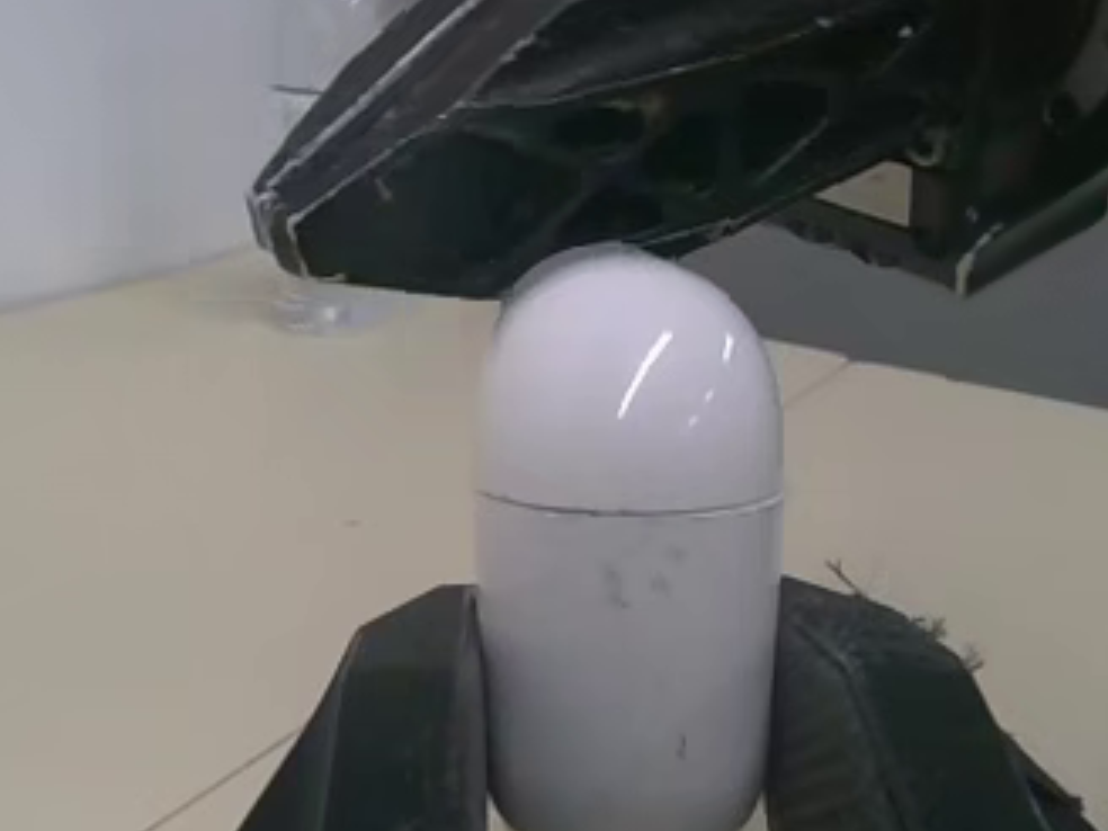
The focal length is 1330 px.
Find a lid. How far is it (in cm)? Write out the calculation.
Location: (630, 383)
Edge pixels: (484, 381), (775, 381)
Span in pixels = 775 - 484 = 291 px
True span ≈ 1.9 cm
Depth = focal length × true span / span in pixels = 1330 × 1.9 / 291 = 8.7 cm
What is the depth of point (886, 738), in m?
0.072
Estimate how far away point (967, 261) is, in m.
0.139
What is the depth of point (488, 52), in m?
0.101
